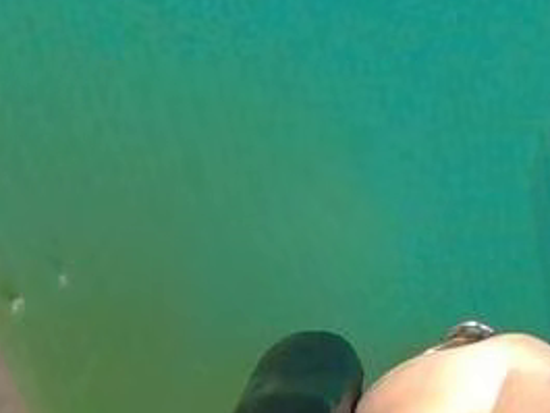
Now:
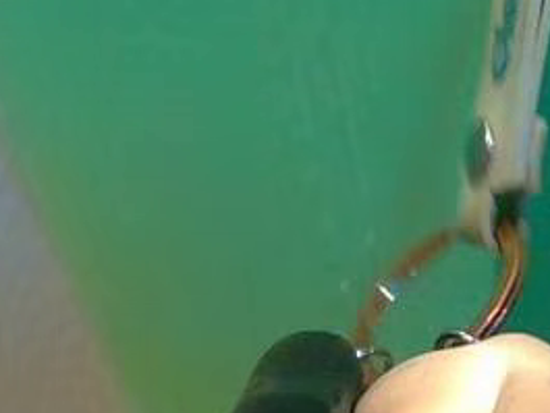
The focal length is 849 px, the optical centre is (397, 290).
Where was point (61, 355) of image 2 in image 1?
out of view
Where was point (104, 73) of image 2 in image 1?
out of view
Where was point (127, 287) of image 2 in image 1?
out of view
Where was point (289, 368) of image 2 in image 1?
on the gripper
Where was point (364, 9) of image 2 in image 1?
out of view
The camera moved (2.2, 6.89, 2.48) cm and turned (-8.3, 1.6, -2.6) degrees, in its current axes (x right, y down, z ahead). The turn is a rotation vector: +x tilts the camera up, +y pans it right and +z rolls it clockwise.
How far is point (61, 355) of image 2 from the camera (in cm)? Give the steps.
Same point in image 1: out of view, so can't triangulate
Depth by eye ≈ 13.7 cm
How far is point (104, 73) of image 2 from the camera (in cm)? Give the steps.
Same point in image 1: out of view, so can't triangulate
Depth by eye ≈ 11.4 cm
